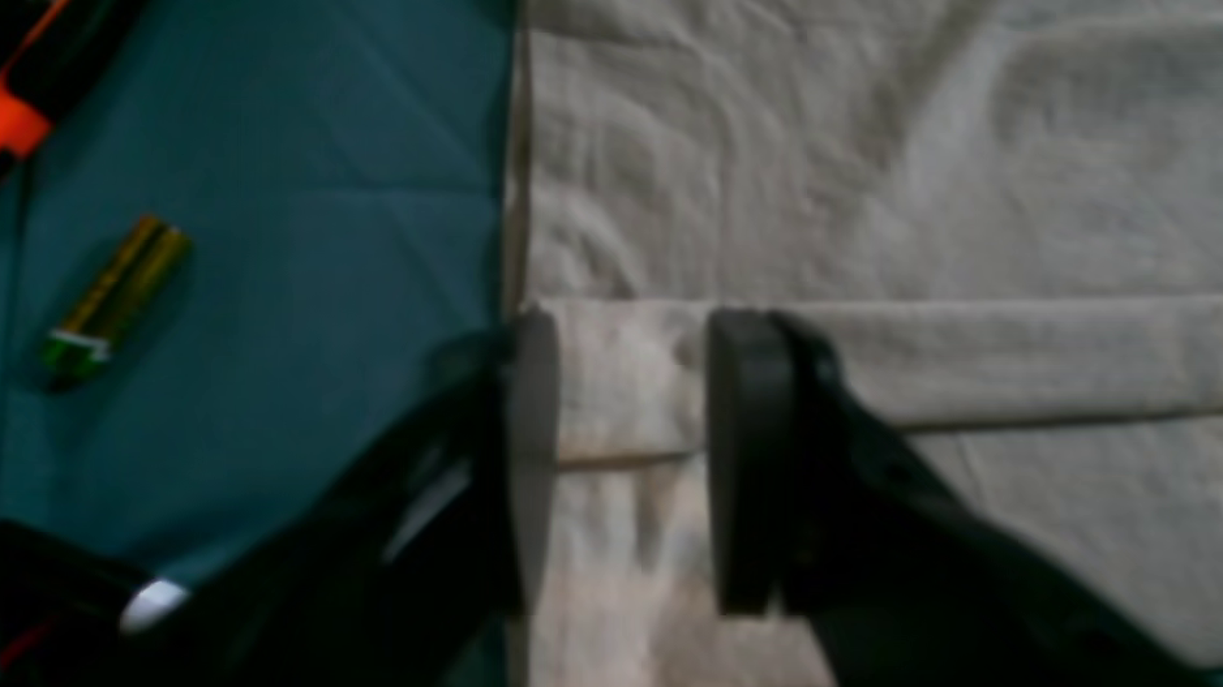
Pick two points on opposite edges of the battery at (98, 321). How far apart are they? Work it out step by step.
Real size ≈ 5.5 cm
Opposite edges: (51, 381), (173, 229)
Apparent size = √((173 - 51)² + (381 - 229)²) = 195 px
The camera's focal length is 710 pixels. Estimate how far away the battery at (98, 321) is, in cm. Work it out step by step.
Depth = focal length × real size / apparent size = 710 × 5.5 / 195 = 20.0 cm
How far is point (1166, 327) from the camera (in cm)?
23.6
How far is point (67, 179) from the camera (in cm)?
21.4
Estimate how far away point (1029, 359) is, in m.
0.230
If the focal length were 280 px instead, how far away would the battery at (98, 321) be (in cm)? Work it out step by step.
Depth = focal length × real size / apparent size = 280 × 5.5 / 195 = 7.9 cm
